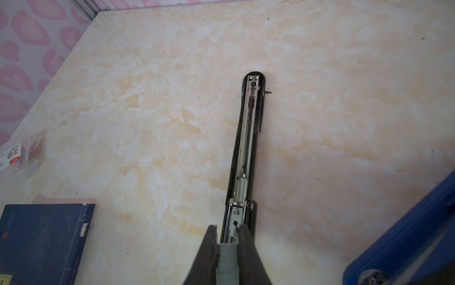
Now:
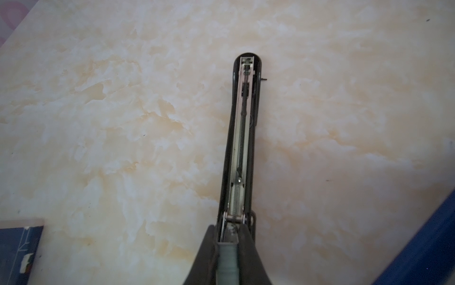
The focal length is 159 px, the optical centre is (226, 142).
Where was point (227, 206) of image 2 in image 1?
[233, 194]
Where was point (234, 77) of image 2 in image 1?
[243, 91]
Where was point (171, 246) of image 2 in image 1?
[189, 225]
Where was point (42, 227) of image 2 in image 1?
[94, 205]
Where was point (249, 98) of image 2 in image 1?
[254, 109]
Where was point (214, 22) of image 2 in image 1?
[229, 42]
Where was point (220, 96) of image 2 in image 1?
[232, 106]
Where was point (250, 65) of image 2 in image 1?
[256, 81]
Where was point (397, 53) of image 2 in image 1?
[390, 69]
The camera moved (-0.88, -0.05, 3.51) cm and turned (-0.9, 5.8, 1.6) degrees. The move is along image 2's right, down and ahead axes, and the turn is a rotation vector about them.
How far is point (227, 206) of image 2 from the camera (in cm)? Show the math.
Same point in image 1: (233, 194)
Lens distortion: small, but non-square pixels can throw off triangulation
Depth by eye ≈ 11.9 cm
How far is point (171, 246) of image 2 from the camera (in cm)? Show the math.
Same point in image 1: (189, 225)
Lens distortion: small, but non-square pixels can throw off triangulation
Depth by eye ≈ 13.9 cm
